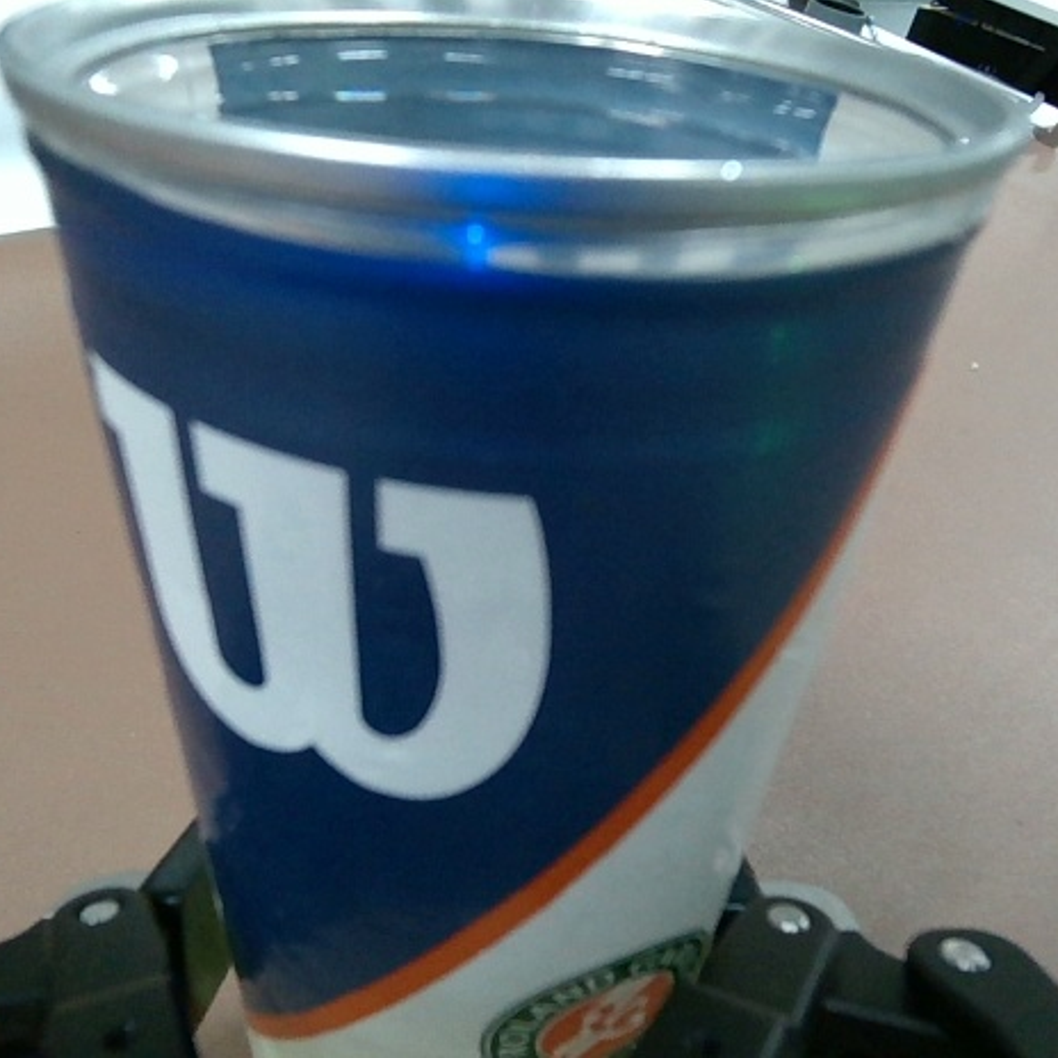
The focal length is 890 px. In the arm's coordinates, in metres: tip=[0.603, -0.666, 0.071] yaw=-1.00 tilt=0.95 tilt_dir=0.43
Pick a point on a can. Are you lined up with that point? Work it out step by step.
Can: at (493, 557)
Spot straight below the gripper: (428, 1002)
Error right in the image ≈ -0.012 m (as if seen from straight overhead; perspective puts the point's pixel right of the landing spot)
Error up in the image ≈ -0.033 m (as if seen from straight overhead; perspective puts the point's pixel above the landing spot)
Image right, in the arm's axes = (cos(yaw), sin(yaw)) = (cos(-1.00), sin(-1.00)) = (0.540, -0.841)
Image up, in the arm's axes = (-sin(yaw), cos(yaw)) = (0.841, 0.540)
Move = error right × image right + error up × image up = -0.012 × (0.540, -0.841) + (-0.033) × (0.841, 0.540) = (-0.034, -0.008) m
New position = tip + move = (0.603, -0.666) + (-0.034, -0.008) = (0.569, -0.674) m
Distance to move = √((-0.034)² + (-0.008)²) = 0.035 m
Lined up (within 0.02 m)? 0.035 ≥ 0.02, so no
